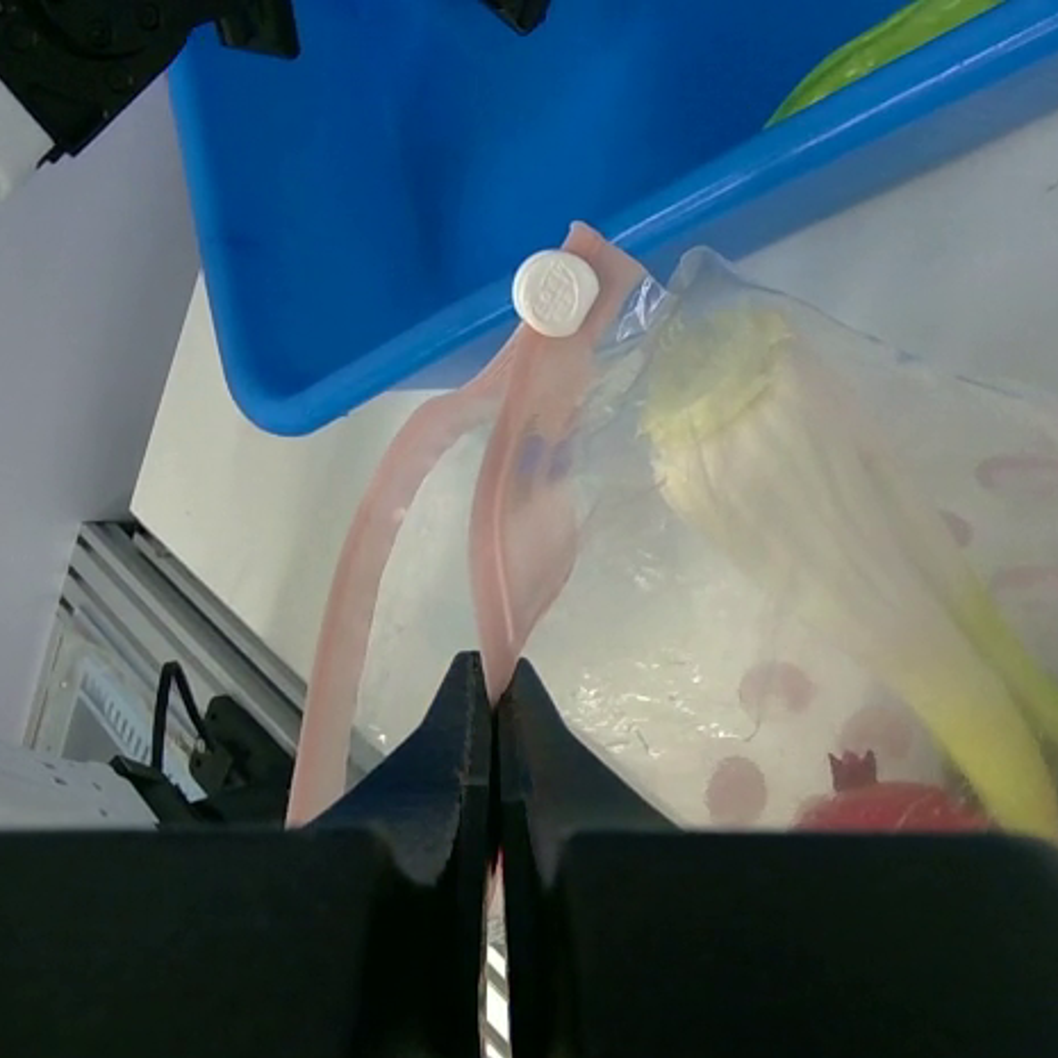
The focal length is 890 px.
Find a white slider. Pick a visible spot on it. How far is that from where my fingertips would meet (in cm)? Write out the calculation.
Where the fingertips would meet: pixel (494, 672), depth ≈ 14.9 cm
White slider: pixel (558, 287), depth ≈ 17.2 cm
Ahead = object depth - fingertip depth = 17.2 - 14.9 = 2.3 cm
Right of the fingertips ≈ 1.2 cm
Down from the fingertips ≈ -7.1 cm
Straight-line distance = √(ahead² + right² + down²) = √(2.3² + 1.2² + (-7.1)²) = 7.6 cm
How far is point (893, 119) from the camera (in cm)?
23.9
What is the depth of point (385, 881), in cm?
3.9
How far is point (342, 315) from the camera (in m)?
0.43
